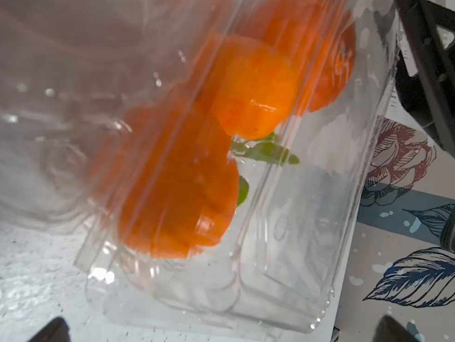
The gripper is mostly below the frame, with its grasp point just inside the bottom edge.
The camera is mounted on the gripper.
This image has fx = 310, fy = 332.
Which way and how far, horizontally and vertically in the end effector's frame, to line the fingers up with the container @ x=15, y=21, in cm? left: 7.4, up: 7.8
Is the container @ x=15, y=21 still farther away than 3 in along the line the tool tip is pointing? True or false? False.
